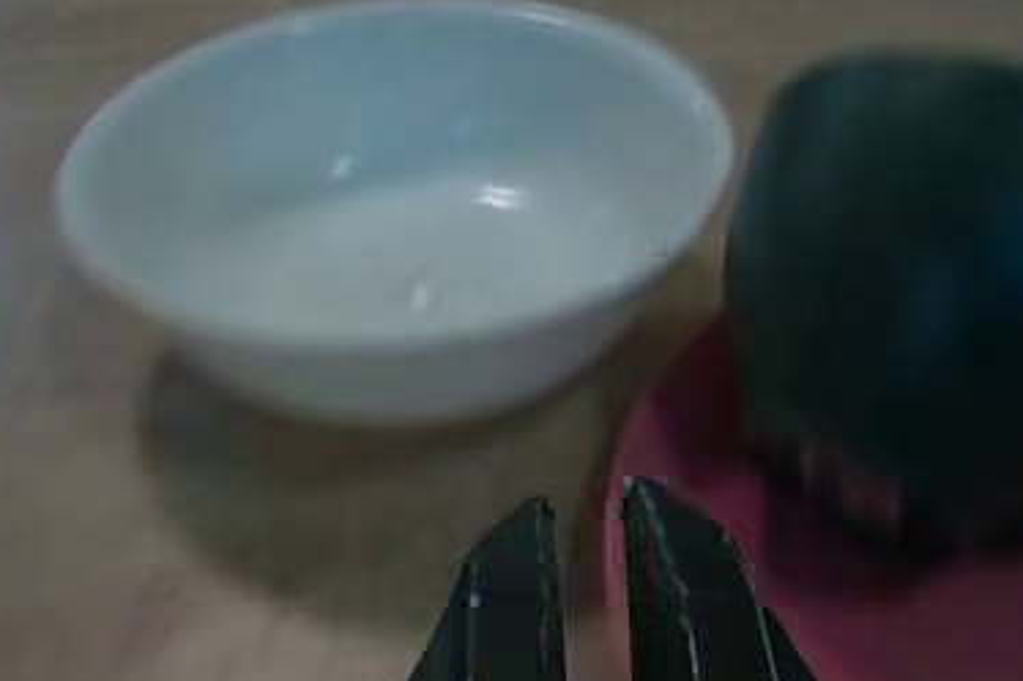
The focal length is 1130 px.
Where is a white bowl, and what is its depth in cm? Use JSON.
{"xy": [392, 211], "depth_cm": 30.4}
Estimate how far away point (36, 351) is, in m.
0.281
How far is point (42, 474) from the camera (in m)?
0.247
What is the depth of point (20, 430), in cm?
25.9
